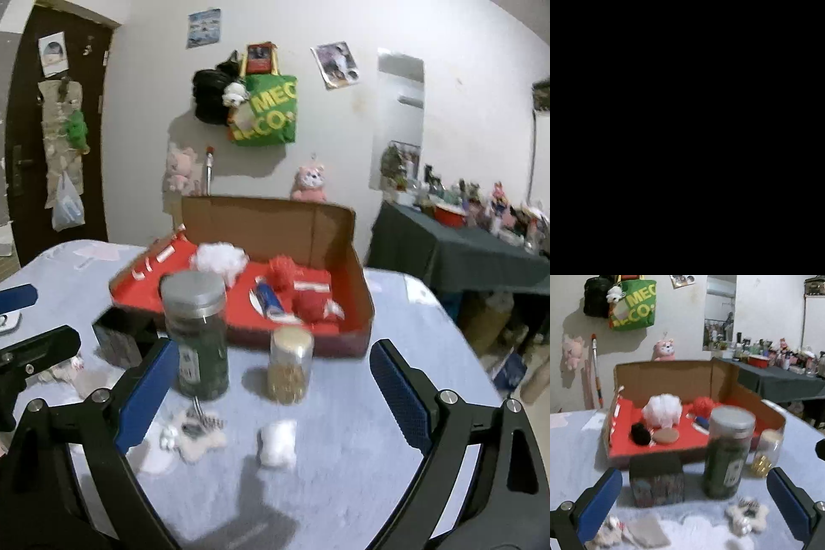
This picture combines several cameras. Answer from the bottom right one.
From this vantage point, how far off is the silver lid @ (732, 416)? That's 20.9 centimetres.
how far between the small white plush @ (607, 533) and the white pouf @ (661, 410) 27.9 centimetres or so.
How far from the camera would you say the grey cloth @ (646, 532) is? Looks like 17.1 centimetres.
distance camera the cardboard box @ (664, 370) 48.1 centimetres or so.
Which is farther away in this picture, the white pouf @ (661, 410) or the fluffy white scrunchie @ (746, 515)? The white pouf, by depth.
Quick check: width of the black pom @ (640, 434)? I'd estimate 4.2 centimetres.
